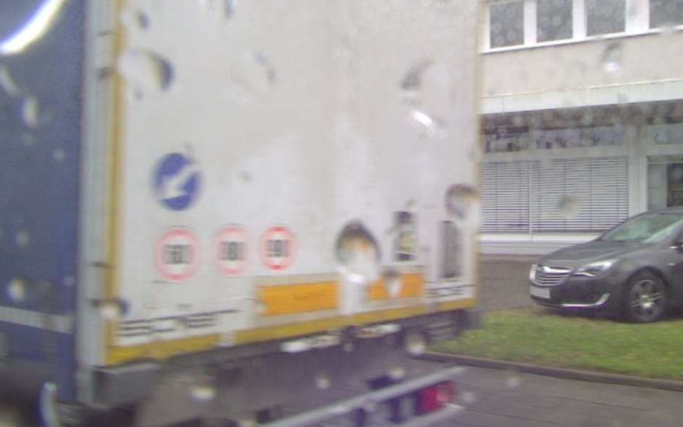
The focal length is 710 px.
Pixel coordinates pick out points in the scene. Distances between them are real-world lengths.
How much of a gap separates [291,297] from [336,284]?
30cm

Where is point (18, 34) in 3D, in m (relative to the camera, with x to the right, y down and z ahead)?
(-1.11, -0.60, 2.60)

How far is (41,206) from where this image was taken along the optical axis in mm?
2470

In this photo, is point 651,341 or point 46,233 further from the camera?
point 651,341

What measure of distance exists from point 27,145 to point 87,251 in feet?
1.57

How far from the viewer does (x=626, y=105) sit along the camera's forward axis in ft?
53.9

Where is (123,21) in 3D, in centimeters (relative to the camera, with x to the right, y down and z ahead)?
(-67, -58, 230)

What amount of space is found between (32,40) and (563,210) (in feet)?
60.0

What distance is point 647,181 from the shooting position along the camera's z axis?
710 inches

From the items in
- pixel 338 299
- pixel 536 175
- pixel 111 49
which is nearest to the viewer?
pixel 111 49

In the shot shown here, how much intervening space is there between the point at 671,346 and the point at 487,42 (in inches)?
171

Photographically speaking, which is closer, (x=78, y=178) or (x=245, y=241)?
(x=78, y=178)

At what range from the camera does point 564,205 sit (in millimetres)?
19265

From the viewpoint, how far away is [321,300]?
10.1ft

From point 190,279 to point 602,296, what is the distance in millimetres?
7143

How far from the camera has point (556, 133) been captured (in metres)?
22.7

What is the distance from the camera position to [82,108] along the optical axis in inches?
93.2

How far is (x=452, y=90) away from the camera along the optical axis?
395 centimetres

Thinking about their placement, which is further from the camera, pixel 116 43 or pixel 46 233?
pixel 46 233

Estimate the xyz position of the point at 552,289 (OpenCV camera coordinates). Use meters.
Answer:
(2.77, 0.95, 8.98)

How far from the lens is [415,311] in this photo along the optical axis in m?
3.70

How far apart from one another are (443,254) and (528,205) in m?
16.7

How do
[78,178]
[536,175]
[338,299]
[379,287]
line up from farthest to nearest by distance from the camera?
[536,175]
[379,287]
[338,299]
[78,178]
